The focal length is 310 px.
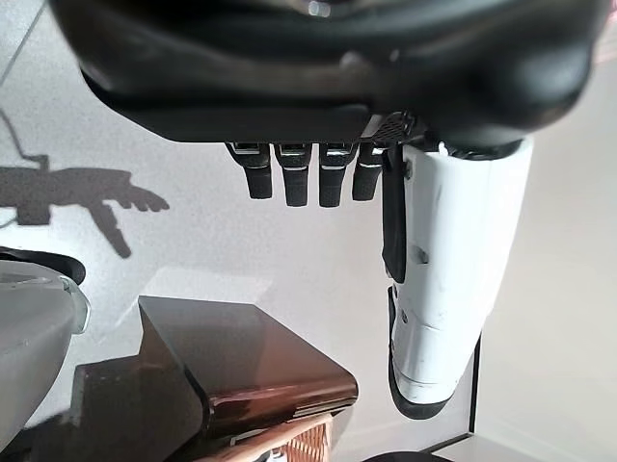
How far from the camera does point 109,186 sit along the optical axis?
23.07 inches

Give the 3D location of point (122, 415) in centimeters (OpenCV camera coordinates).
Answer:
(-37.0, 36.2, 59.2)

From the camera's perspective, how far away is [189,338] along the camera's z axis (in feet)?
1.587

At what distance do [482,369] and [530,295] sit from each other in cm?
44.7

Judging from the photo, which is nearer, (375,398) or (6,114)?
(6,114)

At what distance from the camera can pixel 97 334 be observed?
1.866ft

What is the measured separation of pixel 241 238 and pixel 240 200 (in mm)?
94

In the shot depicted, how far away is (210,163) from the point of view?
72.0 centimetres

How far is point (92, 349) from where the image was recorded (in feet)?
1.847

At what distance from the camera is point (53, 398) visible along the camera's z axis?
52.9 centimetres

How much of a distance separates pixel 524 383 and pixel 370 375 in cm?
83.8

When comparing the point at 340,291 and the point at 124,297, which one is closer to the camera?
the point at 124,297

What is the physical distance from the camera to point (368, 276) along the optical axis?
1.098m

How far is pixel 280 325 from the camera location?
664mm

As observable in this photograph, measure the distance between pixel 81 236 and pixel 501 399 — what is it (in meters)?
1.792

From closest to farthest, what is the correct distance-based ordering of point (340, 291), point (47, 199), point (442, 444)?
point (47, 199) → point (340, 291) → point (442, 444)

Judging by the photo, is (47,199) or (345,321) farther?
(345,321)

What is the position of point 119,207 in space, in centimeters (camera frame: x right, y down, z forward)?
(-37.9, -3.8, 59.6)

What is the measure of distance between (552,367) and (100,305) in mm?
1672

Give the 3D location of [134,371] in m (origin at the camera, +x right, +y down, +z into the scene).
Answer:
(-0.355, 0.283, 0.605)

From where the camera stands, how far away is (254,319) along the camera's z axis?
667 mm

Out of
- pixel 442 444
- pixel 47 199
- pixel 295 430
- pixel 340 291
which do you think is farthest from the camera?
pixel 442 444

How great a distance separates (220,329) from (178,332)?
7.5 cm
